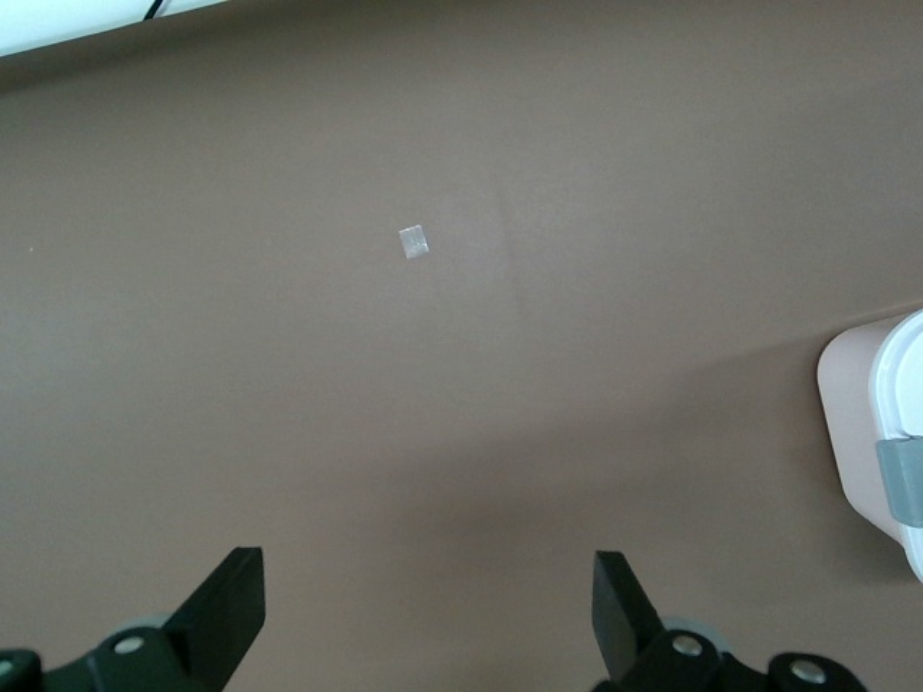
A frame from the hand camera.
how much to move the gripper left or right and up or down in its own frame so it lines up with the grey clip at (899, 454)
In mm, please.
Move the gripper 327 millimeters to the right and 34 millimeters down.
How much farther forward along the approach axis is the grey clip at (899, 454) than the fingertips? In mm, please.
240 millimeters in the pointing direction.
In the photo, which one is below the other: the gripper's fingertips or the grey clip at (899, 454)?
In the photo, the gripper's fingertips are below the grey clip at (899, 454).
